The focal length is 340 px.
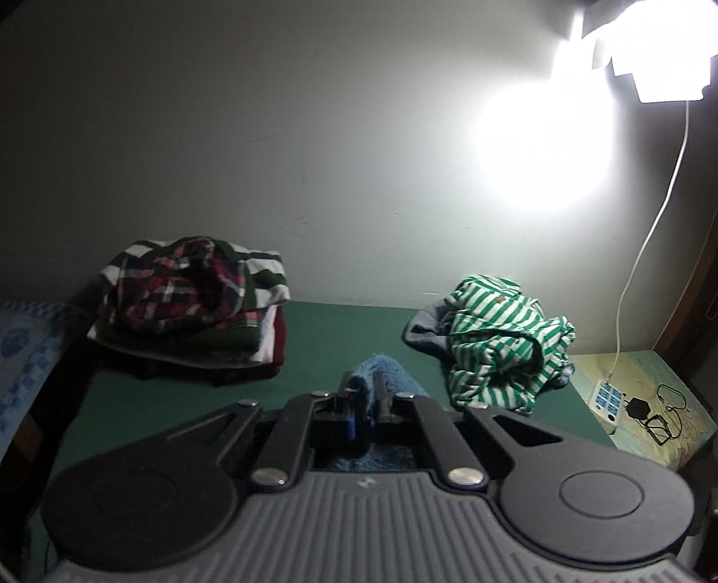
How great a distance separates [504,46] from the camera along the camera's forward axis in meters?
0.419

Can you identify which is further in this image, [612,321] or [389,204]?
[612,321]

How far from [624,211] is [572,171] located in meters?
0.242

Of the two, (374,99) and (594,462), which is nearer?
(594,462)

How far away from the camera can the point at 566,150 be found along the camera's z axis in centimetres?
54.2

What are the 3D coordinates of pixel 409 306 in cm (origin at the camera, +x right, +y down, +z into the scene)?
(7.9, 1.4, 66.4)

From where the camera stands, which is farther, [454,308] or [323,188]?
[454,308]

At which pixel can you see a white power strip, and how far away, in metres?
(606, 399), 0.648 metres

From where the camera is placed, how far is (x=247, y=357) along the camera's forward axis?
380 millimetres

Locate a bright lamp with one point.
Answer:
[646, 50]

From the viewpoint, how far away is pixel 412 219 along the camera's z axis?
0.570 m

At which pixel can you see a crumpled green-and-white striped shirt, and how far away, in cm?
[503,350], 43.0 cm

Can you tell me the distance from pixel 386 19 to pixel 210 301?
0.480 m

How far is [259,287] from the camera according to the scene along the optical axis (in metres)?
0.414

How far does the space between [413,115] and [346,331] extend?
1.216 feet

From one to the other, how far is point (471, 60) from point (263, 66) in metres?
0.332

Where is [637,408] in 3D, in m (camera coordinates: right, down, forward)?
(0.708, 0.289, 0.636)

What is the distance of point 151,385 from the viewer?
0.356m

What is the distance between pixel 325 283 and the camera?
0.602 meters

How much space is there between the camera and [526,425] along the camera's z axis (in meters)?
0.081
